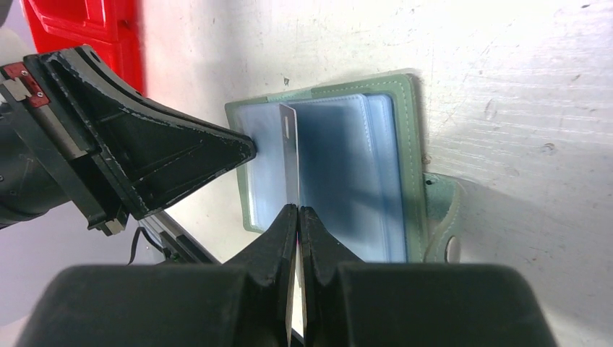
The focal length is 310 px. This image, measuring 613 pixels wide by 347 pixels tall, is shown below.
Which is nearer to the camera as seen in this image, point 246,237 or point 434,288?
point 434,288

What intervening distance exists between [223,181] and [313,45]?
7.03 inches

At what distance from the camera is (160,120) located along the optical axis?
18.1 cm

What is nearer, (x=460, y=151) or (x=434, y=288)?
(x=434, y=288)

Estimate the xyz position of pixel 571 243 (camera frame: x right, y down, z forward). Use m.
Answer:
(0.089, 0.024, 0.103)

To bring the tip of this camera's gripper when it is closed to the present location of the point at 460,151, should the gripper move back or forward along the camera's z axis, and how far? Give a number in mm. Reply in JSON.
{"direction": "back", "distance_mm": 28}

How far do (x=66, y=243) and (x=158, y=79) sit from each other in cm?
49.7

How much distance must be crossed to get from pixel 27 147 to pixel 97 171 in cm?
3.3

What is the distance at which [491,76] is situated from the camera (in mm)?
105

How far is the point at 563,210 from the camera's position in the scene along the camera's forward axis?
102mm

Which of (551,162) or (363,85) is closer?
(551,162)

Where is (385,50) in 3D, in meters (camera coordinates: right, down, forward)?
(0.034, -0.051, 0.132)

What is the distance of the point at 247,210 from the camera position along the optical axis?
0.243m

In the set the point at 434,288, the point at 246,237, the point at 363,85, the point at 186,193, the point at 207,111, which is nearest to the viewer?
the point at 434,288

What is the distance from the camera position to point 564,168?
98mm

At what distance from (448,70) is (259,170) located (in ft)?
0.461

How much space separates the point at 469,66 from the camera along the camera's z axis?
11.0 cm

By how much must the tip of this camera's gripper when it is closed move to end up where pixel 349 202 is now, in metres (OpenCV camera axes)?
(0.027, -0.003, 0.020)

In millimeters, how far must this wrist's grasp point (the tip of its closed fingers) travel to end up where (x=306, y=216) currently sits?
26

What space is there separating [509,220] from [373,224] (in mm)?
62

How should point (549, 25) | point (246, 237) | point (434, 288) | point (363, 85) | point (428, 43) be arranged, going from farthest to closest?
point (246, 237) > point (363, 85) > point (428, 43) > point (549, 25) > point (434, 288)

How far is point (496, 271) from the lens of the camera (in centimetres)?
3.4

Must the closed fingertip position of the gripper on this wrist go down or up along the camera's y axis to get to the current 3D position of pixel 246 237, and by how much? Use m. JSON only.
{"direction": "down", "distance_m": 0.043}

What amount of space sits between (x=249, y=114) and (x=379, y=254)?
0.124 m

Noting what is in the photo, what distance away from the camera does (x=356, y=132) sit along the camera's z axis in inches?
5.85

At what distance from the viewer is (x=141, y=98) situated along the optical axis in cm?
19.4

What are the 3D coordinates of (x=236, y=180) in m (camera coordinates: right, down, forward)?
(-0.059, 0.007, 0.278)
